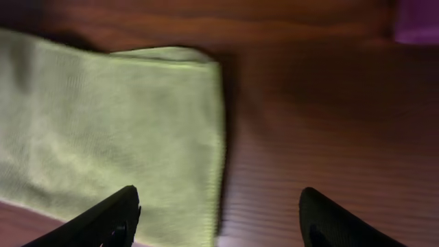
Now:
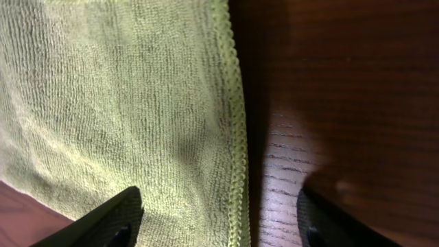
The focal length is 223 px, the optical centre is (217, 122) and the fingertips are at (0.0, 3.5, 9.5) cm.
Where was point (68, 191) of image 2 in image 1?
[67, 198]
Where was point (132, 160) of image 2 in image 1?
[136, 167]
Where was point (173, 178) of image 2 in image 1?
[169, 178]
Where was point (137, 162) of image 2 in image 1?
[140, 168]
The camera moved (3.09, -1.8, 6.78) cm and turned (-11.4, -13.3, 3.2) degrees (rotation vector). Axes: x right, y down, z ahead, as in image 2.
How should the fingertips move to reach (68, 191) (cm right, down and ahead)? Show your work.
In image 1: (67, 198)
Lens distortion: small
Without the rotation = (67, 198) rotated by (11.4, 13.3, -3.2) degrees = (140, 151)
Parallax in x = 140 − 68 = 72 px
Pixels from centre = 140 − 217 = -77 px
Depth = (focal length × move right − pixels from centre × move ahead) / parallax = (223 × 3.09 − (-77) × 6.78) / 72 = (689.07 − (-522.06)) / 72 = 1211.13 / 72 = 16.8 cm
Right of the camera = (x − centre x) × depth / focal length = (68 − 217) × 16.8 / 223 = -11.2 cm
Down from the camera = (y − centre y) × depth / focal length = (191 − 122) × 16.8 / 223 = 5.2 cm
From the fingertips = (right, down, depth) − fingertips = (-11.2, 5.2, 16.8) − (0.0, 3.5, 9.5) = (-11.2, 1.7, 7.3) cm
Between the fingers? no
